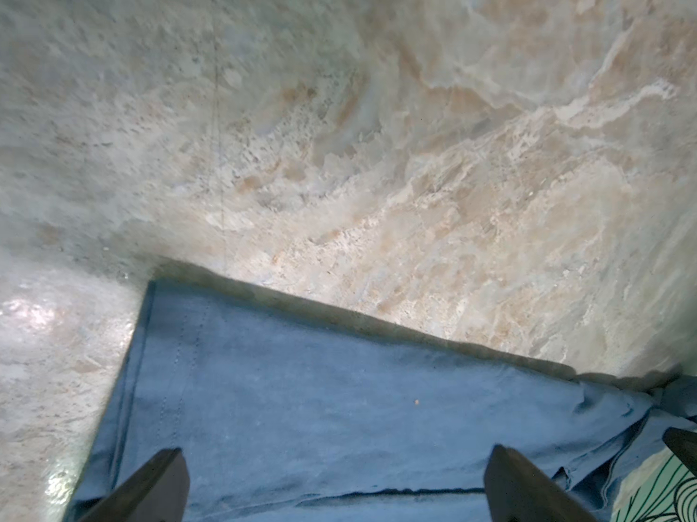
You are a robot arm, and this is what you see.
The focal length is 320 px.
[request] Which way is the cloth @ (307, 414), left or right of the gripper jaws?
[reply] Left.
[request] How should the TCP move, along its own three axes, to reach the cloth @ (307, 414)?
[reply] Left 15 mm, down 48 mm, forward 59 mm.
